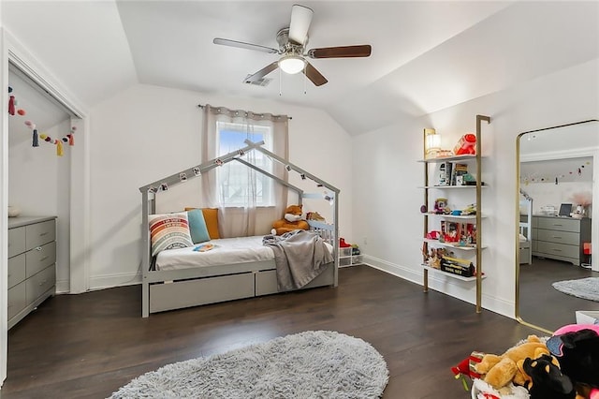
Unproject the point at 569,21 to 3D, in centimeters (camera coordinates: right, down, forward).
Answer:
(185, -122, 196)

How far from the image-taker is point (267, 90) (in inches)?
152

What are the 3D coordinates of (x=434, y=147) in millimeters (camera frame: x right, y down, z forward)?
(1529, -587, 3229)

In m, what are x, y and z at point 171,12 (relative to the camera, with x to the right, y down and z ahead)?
(-0.98, -1.44, 2.20)

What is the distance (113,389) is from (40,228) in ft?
6.48

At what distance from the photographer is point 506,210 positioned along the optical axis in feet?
8.90

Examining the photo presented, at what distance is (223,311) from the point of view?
2756 millimetres

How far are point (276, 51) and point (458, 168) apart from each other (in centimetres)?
222

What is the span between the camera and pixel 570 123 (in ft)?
7.45

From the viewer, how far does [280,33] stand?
2.39 m

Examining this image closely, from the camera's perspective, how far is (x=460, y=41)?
2453 mm

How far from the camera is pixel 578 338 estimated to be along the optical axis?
0.98 meters

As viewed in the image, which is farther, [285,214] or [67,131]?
[285,214]

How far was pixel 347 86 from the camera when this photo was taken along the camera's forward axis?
371 centimetres

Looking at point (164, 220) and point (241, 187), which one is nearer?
point (164, 220)

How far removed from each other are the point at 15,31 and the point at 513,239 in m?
4.09

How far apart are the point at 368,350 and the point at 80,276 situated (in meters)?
3.21

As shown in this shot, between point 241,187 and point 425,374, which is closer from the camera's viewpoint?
point 425,374

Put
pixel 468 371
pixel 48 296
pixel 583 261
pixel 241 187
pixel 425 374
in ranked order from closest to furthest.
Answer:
1. pixel 468 371
2. pixel 425 374
3. pixel 583 261
4. pixel 48 296
5. pixel 241 187

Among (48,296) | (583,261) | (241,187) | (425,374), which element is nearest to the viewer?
(425,374)

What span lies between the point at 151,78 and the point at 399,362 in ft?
12.6

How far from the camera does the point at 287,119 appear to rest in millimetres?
4375

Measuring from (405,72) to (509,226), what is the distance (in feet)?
6.18
